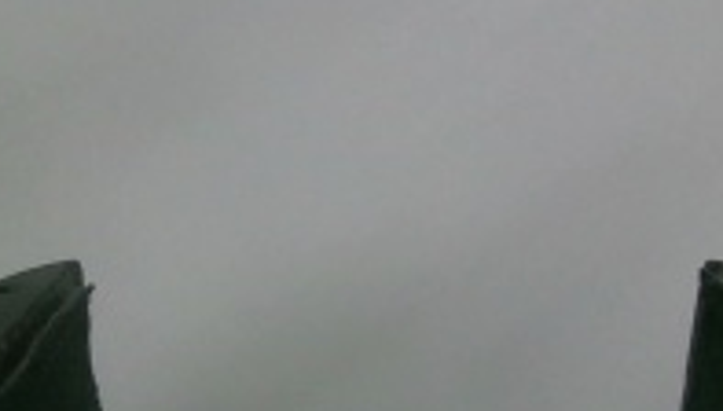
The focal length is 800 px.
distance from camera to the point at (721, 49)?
Looking through the camera, the point at (721, 49) is about 252 millimetres away.

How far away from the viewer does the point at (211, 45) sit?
In camera coordinates, the point at (211, 45) has a depth of 203 millimetres.

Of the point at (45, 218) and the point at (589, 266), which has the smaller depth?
In the depth comparison of the point at (45, 218) and the point at (589, 266), the closer one is the point at (45, 218).

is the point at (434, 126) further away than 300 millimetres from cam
no

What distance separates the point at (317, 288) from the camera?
The camera's distance to the point at (317, 288) comes out to 206 millimetres.

